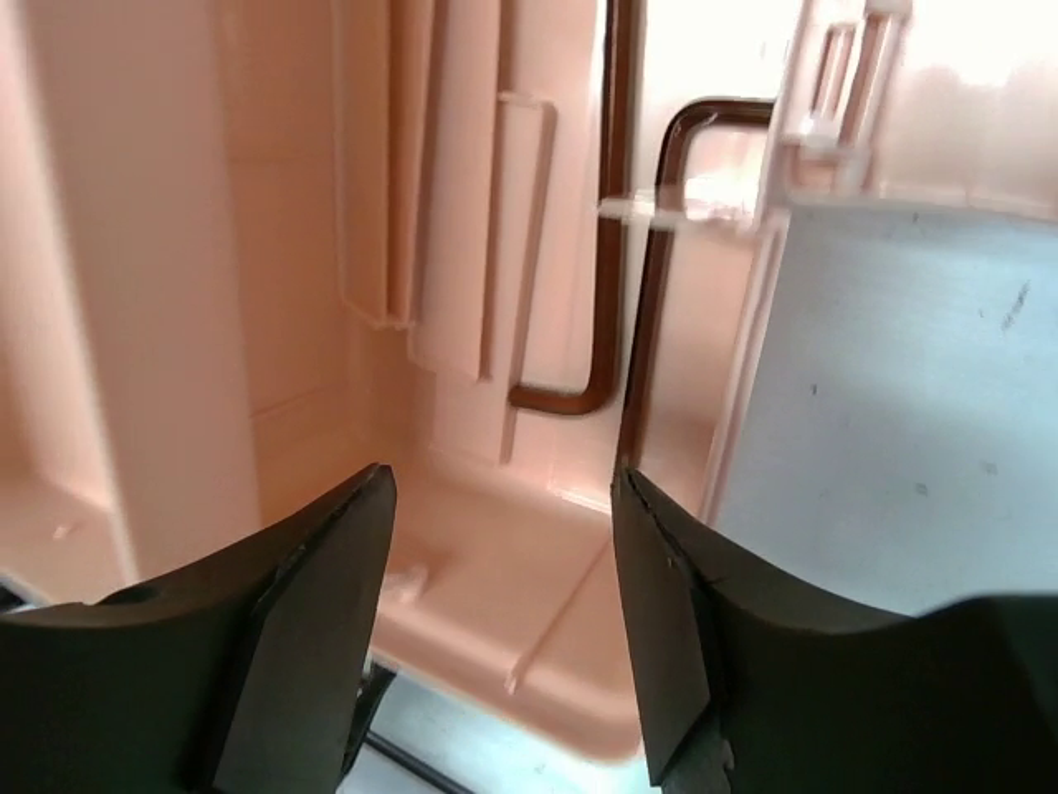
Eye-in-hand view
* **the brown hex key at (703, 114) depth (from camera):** 22.0 centimeters
